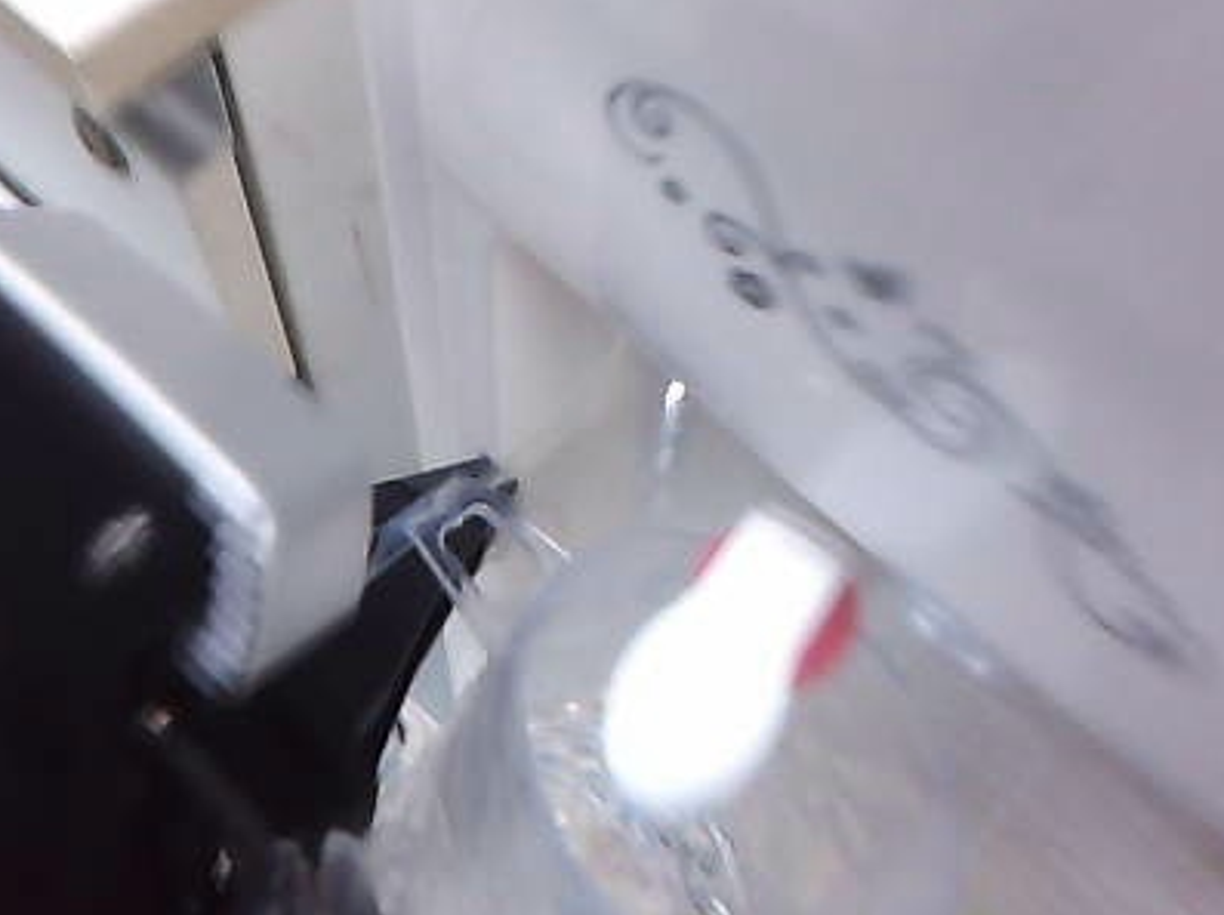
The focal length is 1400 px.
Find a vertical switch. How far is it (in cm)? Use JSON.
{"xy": [722, 660], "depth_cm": 18.5}
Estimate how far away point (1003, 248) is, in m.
0.133
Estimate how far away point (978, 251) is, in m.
0.135
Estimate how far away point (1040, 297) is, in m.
0.133
